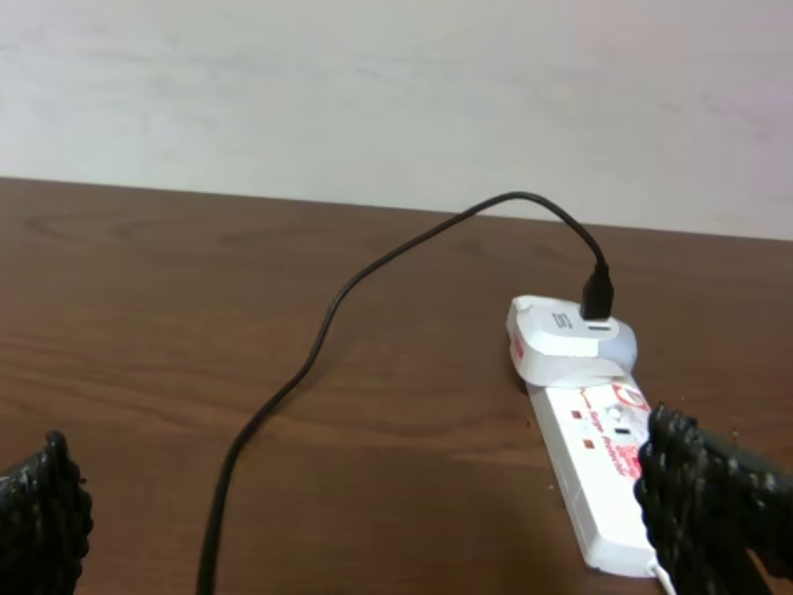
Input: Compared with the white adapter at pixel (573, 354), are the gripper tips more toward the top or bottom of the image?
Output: bottom
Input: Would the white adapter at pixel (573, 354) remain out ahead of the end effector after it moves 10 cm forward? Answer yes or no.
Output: yes
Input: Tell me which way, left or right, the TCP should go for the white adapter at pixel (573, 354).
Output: right
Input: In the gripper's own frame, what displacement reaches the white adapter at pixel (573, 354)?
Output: right 12.9 cm / down 10.3 cm / forward 20.7 cm
